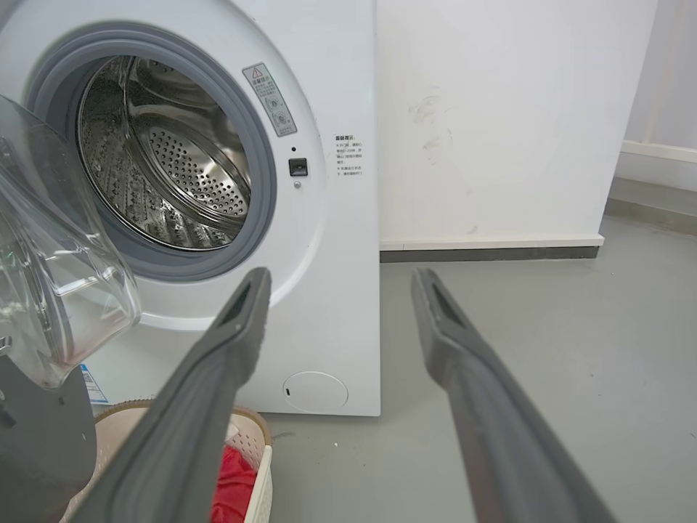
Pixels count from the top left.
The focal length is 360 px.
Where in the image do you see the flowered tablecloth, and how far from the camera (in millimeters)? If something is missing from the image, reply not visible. not visible
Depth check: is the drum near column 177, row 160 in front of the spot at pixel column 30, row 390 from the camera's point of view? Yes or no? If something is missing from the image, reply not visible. No
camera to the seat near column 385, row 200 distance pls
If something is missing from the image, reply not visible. not visible
